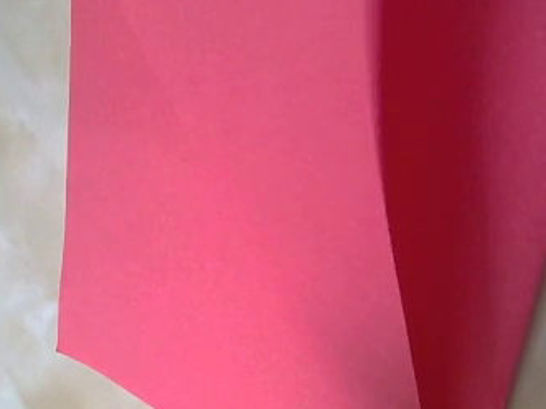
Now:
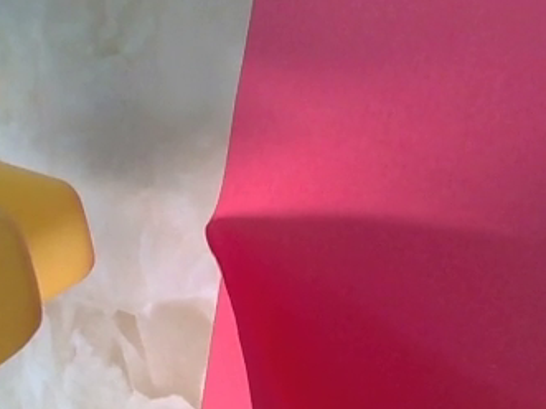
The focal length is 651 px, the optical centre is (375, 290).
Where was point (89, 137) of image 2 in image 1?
out of view
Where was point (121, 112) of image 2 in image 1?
out of view
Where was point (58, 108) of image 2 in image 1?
out of view
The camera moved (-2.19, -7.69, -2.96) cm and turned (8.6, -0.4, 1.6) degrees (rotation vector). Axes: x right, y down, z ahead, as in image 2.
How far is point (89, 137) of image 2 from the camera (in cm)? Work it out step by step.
Same point in image 1: out of view, so can't triangulate
Depth by eye ≈ 16.4 cm
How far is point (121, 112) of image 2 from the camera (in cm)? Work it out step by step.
Same point in image 1: out of view, so can't triangulate
Depth by eye ≈ 15.6 cm
